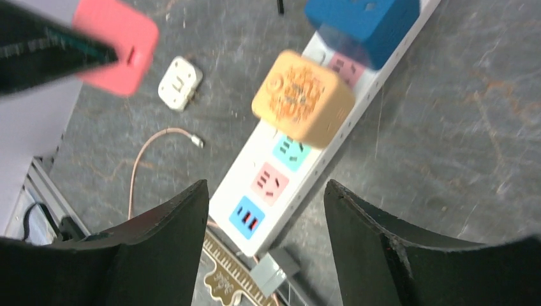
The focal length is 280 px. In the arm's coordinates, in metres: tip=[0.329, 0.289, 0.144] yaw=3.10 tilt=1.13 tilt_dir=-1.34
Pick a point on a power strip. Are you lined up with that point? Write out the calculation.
Power strip: at (277, 168)
Spot straight below the gripper: (336, 192)
Offset right in the image: about -0.048 m
Offset up in the image: about 0.023 m
Image right, in the arm's axes = (cos(yaw), sin(yaw)) = (cos(3.10), sin(3.10)) = (-0.999, 0.042)
Image up, in the arm's axes = (-sin(yaw), cos(yaw)) = (-0.042, -0.999)
Move = offset right * image right + offset up * image up = -0.048 * (-0.999, 0.042) + 0.023 * (-0.042, -0.999) = (0.047, -0.025) m
Target = tip + move = (0.329, 0.289) + (0.047, -0.025) = (0.376, 0.264) m
Length of the move = sqrt(0.047^2 + (-0.025)^2) = 0.053 m
Lined up (within 0.02 m)? 0.053 >= 0.02, so no
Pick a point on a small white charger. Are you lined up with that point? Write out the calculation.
Small white charger: at (183, 76)
Spot straight below the gripper: (336, 192)
Offset right in the image: about -0.199 m
Offset up in the image: about 0.158 m
Image right, in the arm's axes = (cos(yaw), sin(yaw)) = (cos(3.10), sin(3.10)) = (-0.999, 0.042)
Image up, in the arm's axes = (-sin(yaw), cos(yaw)) = (-0.042, -0.999)
Move = offset right * image right + offset up * image up = -0.199 * (-0.999, 0.042) + 0.158 * (-0.042, -0.999) = (0.192, -0.166) m
Target = tip + move = (0.329, 0.289) + (0.192, -0.166) = (0.521, 0.123) m
Length of the move = sqrt(0.192^2 + (-0.166)^2) = 0.254 m
Lined up (within 0.02 m)? 0.254 >= 0.02, so no
